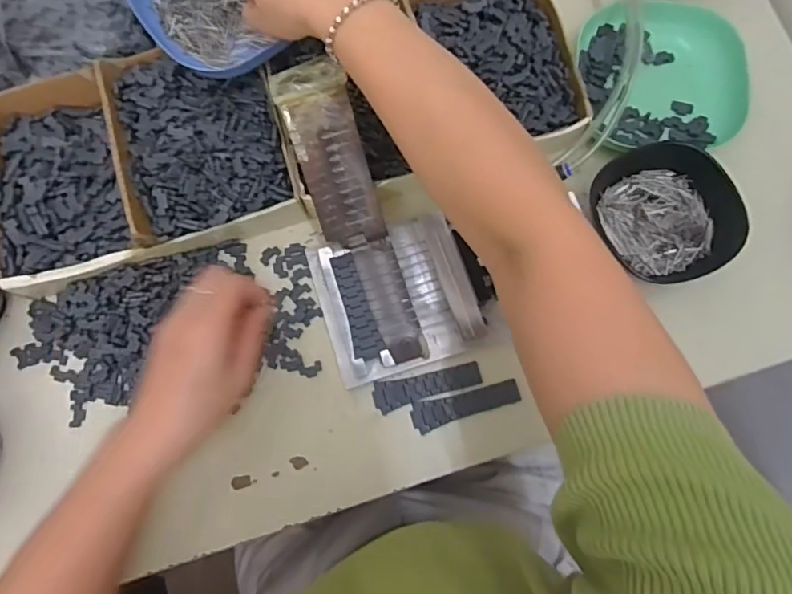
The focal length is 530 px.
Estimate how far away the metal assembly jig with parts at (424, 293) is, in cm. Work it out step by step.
Edges: (324, 319), (468, 275)
Physical span: about 12.1 cm
Apparent span = sqrt((468 - 324)^2 + (319 - 275)^2) = 151 px
Depth = focal length * physical span / apparent span = 530 * 12.1 / 151 = 42.5 cm
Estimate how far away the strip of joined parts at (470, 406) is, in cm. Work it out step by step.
Edges: (412, 421), (517, 385)
Physical span: about 8.7 cm
Apparent span = sqrt((517 - 412)^2 + (421 - 385)^2) = 111 px
Depth = focal length * physical span / apparent span = 530 * 8.7 / 111 = 41.5 cm
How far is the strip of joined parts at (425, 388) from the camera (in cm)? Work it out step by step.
Edges: (373, 401), (478, 366)
Physical span: about 8.8 cm
Apparent span = sqrt((478 - 373)^2 + (401 - 366)^2) = 111 px
Depth = focal length * physical span / apparent span = 530 * 8.8 / 111 = 42.0 cm
